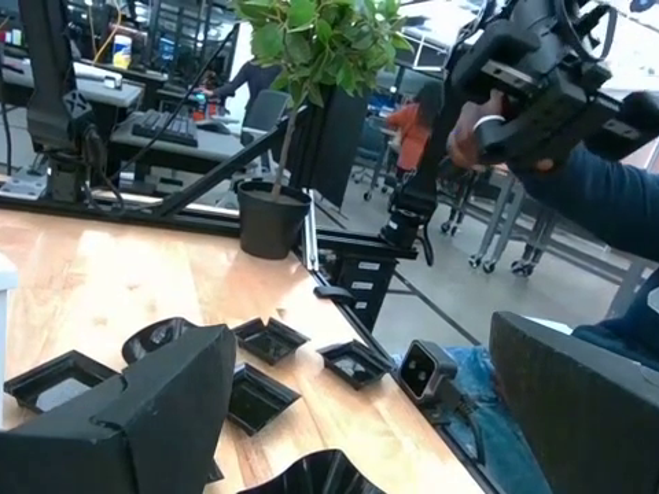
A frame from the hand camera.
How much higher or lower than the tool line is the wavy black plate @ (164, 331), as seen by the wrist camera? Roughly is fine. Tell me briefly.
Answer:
Target offset 144 millimeters down.
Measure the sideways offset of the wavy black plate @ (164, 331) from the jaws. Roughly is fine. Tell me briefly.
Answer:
For the wavy black plate @ (164, 331): 147 millimeters left.
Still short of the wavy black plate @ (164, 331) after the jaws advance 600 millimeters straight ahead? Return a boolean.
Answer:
false
